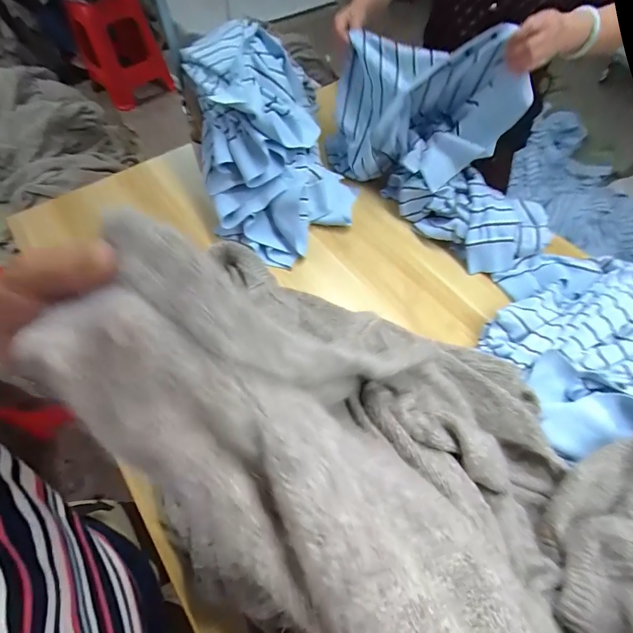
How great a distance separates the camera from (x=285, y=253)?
0.78 meters

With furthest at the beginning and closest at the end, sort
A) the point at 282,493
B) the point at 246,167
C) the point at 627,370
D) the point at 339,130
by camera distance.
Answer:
the point at 339,130 → the point at 246,167 → the point at 627,370 → the point at 282,493

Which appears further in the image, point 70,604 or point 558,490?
point 558,490

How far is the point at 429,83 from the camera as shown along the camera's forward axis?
0.68 meters

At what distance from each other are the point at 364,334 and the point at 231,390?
26.7 centimetres

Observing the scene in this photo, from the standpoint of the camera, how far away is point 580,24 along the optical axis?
1.862 ft

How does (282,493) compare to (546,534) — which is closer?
(282,493)

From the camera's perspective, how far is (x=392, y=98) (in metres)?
0.73

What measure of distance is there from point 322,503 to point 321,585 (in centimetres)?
3.4

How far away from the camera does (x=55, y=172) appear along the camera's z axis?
1.61 m

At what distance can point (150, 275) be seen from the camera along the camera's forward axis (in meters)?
0.14

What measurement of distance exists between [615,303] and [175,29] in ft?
8.21

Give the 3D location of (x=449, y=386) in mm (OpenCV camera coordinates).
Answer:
(206, 108, 558)

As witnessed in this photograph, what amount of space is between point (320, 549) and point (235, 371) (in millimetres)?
87

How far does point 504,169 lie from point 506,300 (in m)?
0.48

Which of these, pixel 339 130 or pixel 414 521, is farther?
pixel 339 130

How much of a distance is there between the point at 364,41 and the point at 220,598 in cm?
96.6

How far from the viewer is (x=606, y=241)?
145.1 centimetres

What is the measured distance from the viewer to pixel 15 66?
1.83 meters

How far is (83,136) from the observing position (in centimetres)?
166.8

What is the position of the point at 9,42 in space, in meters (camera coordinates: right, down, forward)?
(-1.574, -1.402, 1.837)

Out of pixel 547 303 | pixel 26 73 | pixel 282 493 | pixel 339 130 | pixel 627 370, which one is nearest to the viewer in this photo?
pixel 282 493

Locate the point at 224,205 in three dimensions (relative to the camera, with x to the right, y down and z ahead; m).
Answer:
(-0.200, -0.242, 0.781)
